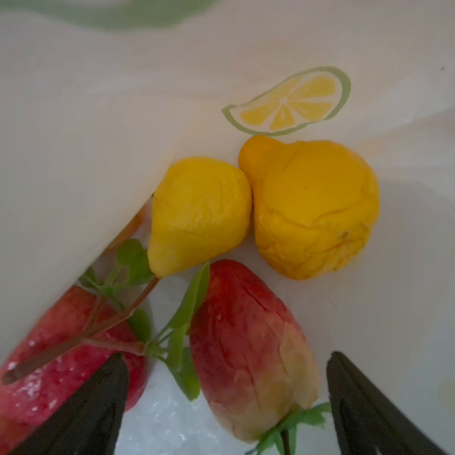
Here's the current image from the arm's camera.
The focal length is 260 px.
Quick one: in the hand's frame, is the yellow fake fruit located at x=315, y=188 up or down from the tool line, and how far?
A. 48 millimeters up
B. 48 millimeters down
A. 48 millimeters up
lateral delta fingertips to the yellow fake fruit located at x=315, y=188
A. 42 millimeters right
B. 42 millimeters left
A. 42 millimeters right
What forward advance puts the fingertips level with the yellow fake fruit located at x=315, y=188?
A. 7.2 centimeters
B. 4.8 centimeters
B. 4.8 centimeters
